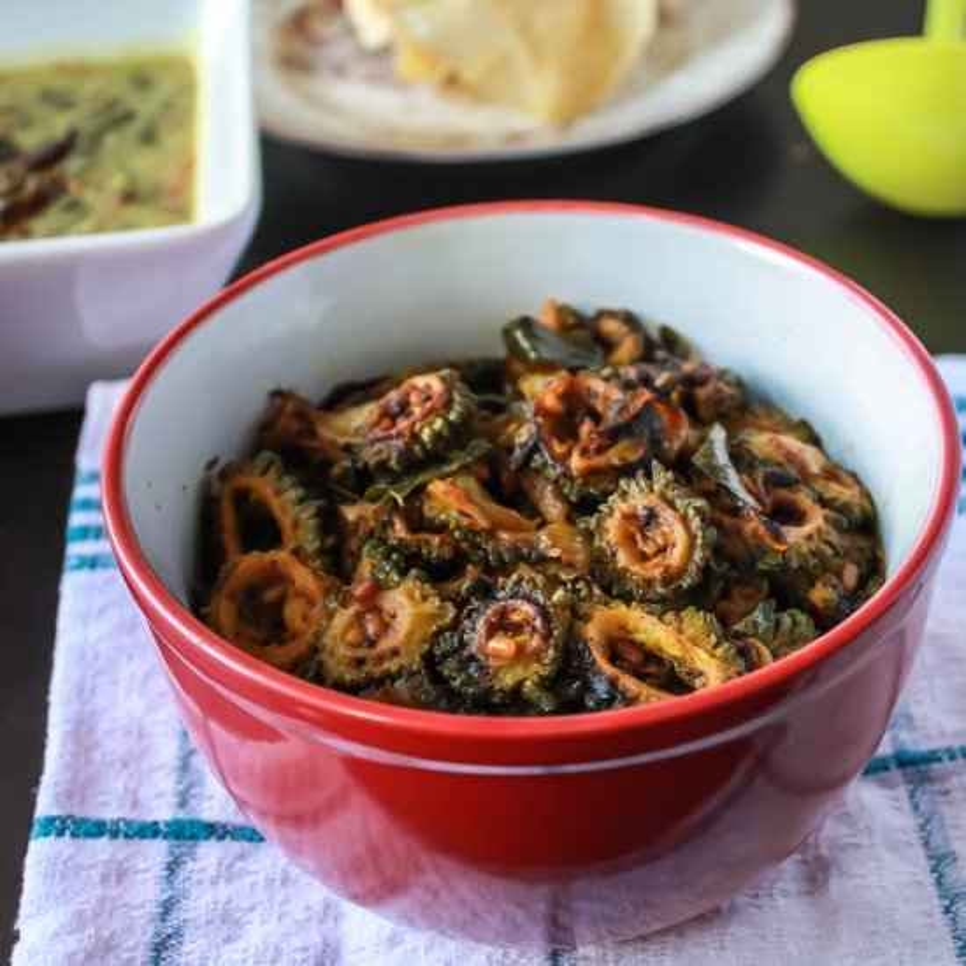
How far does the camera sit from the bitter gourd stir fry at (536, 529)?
0.401 m
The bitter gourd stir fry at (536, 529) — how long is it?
0.128 m
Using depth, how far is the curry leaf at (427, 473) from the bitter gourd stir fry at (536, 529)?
0.025 m
